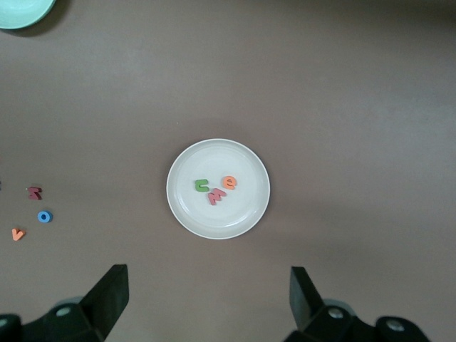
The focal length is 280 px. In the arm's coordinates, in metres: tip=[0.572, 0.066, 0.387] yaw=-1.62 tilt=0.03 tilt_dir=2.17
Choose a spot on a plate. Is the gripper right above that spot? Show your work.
Plate: pixel (242, 213)
Spot straight below the gripper: (227, 176)
Offset right in the image ≈ 0.030 m
Offset up in the image ≈ -0.077 m
Image right, in the arm's axes = (cos(yaw), sin(yaw)) = (cos(-1.62), sin(-1.62)) = (-0.049, -0.999)
Image up, in the arm's axes = (-sin(yaw), cos(yaw)) = (0.999, -0.049)
Move = offset right × image right + offset up × image up = 0.030 × (-0.049, -0.999) + (-0.077) × (0.999, -0.049) = (-0.078, -0.026) m
Goal = tip + move = (0.572, 0.066) + (-0.078, -0.026) = (0.494, 0.040) m
Distance to move = √((-0.078)² + (-0.026)²) = 0.082 m
Lined up (within 0.02 m)? 0.082 ≥ 0.02, so no
